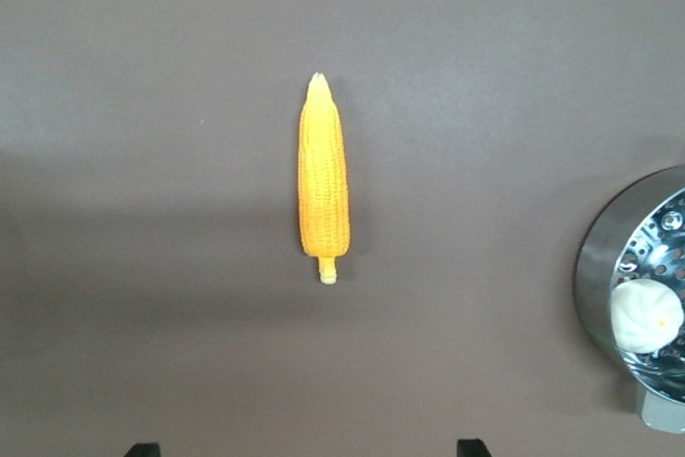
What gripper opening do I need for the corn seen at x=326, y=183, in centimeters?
4.8 cm
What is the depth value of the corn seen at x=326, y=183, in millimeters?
486 mm
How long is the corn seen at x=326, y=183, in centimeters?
20.9 cm
